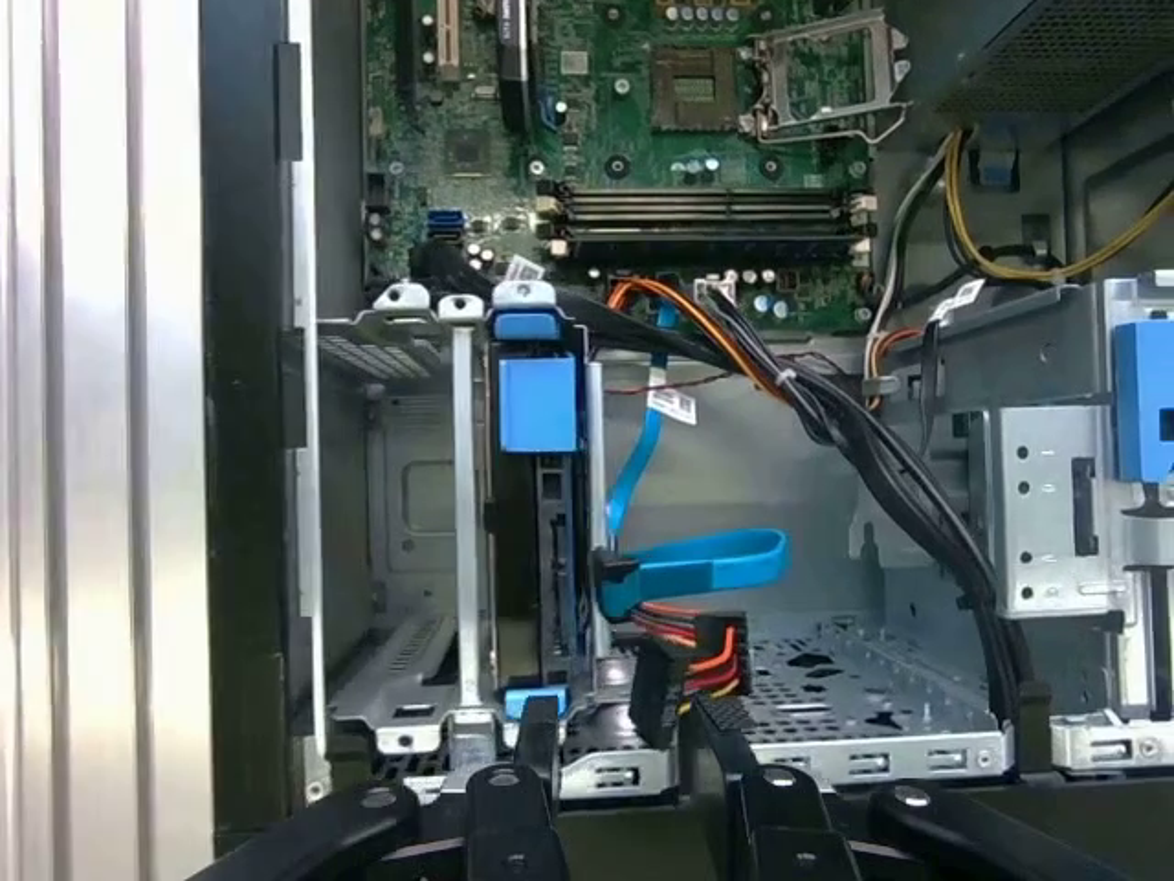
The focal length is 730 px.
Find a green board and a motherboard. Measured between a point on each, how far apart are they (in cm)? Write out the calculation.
Green board: pixel (443, 151), depth: about 34.4 cm
Motherboard: pixel (584, 142), depth: about 34.8 cm
Difference in the image plane: about 6.7 cm
Depth difference = 34.8 - 34.4 = 0.4 cm
Straight-line distance = sqrt(difference in the image plane^2 + depth difference^2) = sqrt(6.7^2 + 0.4^2) = 6.7 cm
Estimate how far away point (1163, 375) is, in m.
0.20
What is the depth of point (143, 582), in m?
0.35
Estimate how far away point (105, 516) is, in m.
0.35
